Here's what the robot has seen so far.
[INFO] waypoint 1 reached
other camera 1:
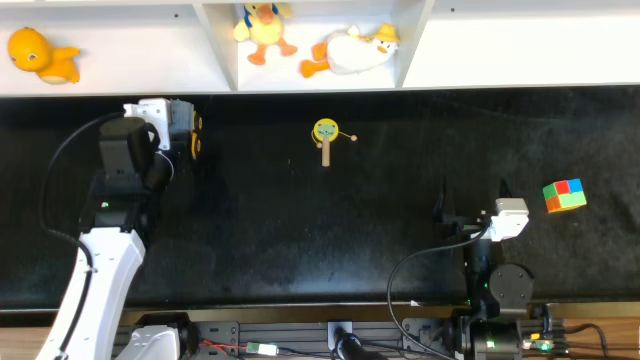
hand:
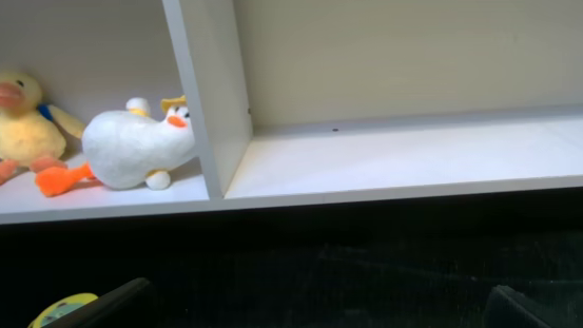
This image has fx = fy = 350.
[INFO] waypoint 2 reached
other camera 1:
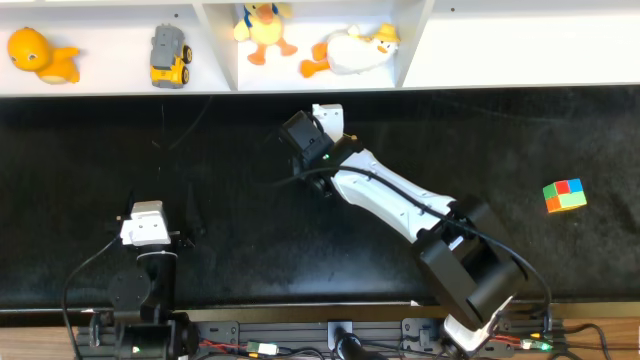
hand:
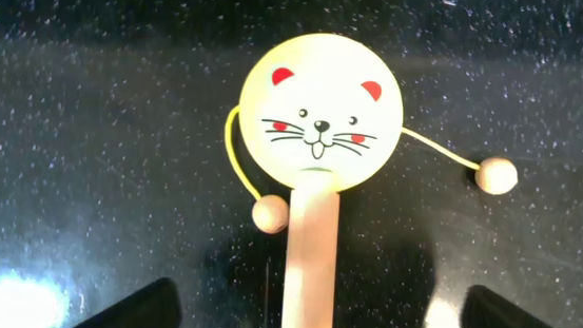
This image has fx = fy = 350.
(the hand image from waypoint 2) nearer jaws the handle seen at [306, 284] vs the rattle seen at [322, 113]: handle
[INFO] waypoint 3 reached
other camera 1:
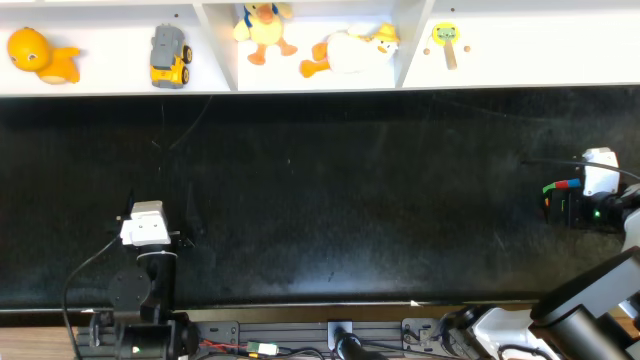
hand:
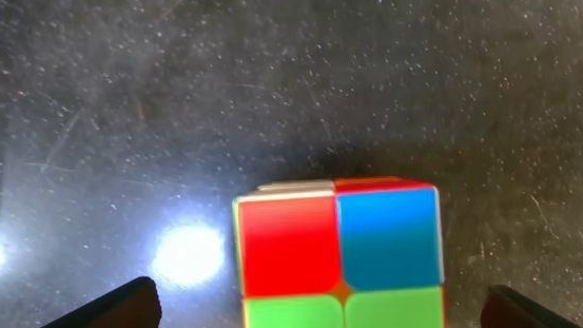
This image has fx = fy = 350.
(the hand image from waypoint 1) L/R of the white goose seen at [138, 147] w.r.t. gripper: left
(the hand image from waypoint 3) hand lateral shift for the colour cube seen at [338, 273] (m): 0.004 right
